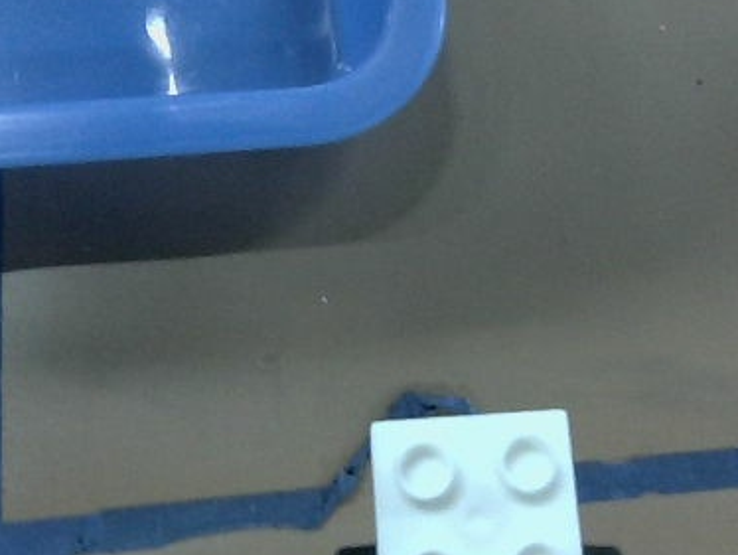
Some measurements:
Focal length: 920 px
Does pixel (89, 172) fall at a range of less than 10 cm from the camera? Reply YES or NO. Answer: NO
Can you tell if pixel (302, 437) is more than 50 cm away from the camera? Reply YES or NO. Answer: NO
What's the depth to pixel (437, 81)? Answer: 24.9 cm
How far is pixel (719, 54) away from pixel (460, 117)? Answer: 7.9 cm
